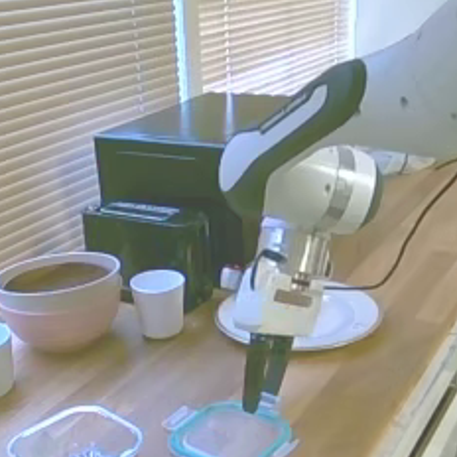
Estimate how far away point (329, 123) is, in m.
0.68
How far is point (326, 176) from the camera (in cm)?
82.1
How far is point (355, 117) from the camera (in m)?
0.67
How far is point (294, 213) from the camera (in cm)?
83.5
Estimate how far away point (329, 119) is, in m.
0.68
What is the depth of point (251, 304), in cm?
87.8
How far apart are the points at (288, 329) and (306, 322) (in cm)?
5.7
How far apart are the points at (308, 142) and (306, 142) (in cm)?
0.2
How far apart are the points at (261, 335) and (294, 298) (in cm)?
7.7
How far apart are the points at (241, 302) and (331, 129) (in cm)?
25.4
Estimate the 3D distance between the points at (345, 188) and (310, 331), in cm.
25.6
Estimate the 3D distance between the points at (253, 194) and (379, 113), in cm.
18.7
